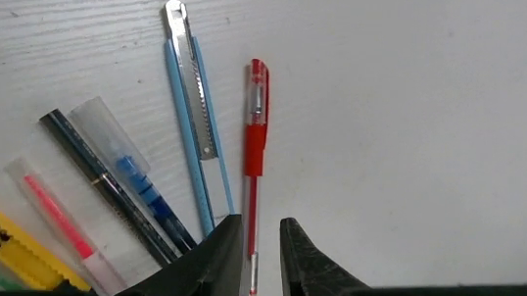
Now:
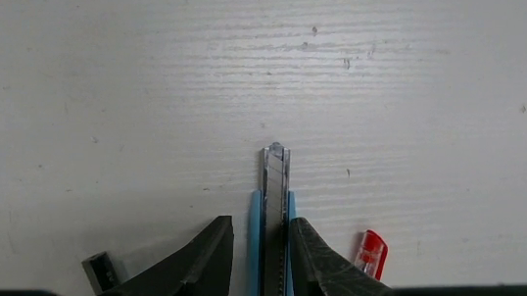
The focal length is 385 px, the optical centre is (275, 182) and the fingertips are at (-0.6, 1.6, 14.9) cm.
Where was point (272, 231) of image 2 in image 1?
[187, 68]
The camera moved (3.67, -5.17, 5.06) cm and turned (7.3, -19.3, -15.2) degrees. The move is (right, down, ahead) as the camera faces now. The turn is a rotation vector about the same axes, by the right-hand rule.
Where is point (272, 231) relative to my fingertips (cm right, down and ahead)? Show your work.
In image 1: (187, 68)
Lens distortion: small
Without the rotation = (187, 68) rotated by (-7.3, 19.3, 15.2) degrees = (343, 119)
Disparity in y = 119 - 231 = -112 px
Pixels from centre = 119 - 182 = -63 px
Depth = (focal length · move down - pixels from centre · move ahead) / disparity = (385 · (-5.17) - (-63) · 5.06) / (-112) = (-1990.45 - (-318.78)) / (-112) = -1671.67 / (-112) = 14.9 cm
Right of the camera = (x - centre x) · depth / focal length = (272 - 275) · 14.9 / 385 = -0.1 cm
Down from the camera = (y - centre y) · depth / focal length = (231 - 182) · 14.9 / 385 = 1.9 cm
From the fingertips = (right, down, depth) - fingertips = (-0.1, 1.9, 14.9) - (-0.6, 1.6, 14.9) = (0.5, 0.3, 0.0) cm
Between the fingers? yes
